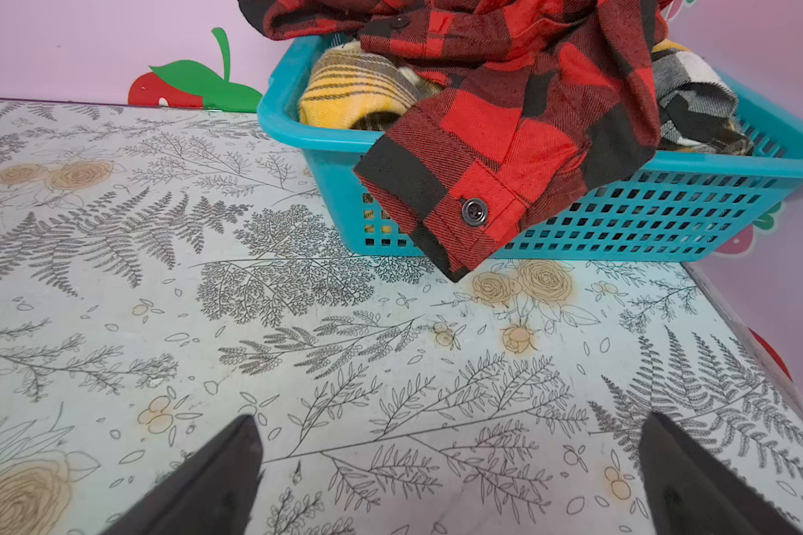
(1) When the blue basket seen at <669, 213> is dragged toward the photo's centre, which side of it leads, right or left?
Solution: Left.
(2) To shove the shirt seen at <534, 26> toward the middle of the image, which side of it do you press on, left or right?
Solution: Right.
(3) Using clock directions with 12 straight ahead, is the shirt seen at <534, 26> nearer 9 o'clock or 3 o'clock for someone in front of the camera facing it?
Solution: 9 o'clock.
